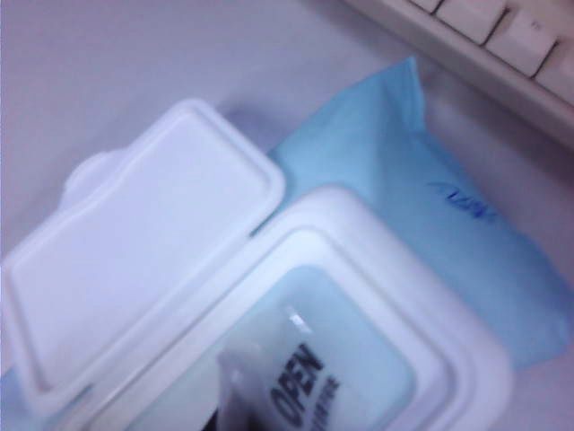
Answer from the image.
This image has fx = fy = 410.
Please report the distance between the lens and point <82, 410>. (Unit: centimeters) Number only. Answer: 11.1
the depth at the wet wipe near <236, 385>, in centimeters? Number only. Answer: 8.7
From where the camera stands, is point <498, 111> or point <561, 287> closer? Answer: point <561, 287>
If I'm looking through this camera, how far away is point <418, 236>, in centimeters? Number only. Answer: 12.9
What distance separates point <69, 169> from the camera, in centimeters? Number only. Answer: 17.2
Is the distance from the camera to point <35, 338> smaller than the distance from the camera to point <11, 215>? Answer yes or no. Answer: yes
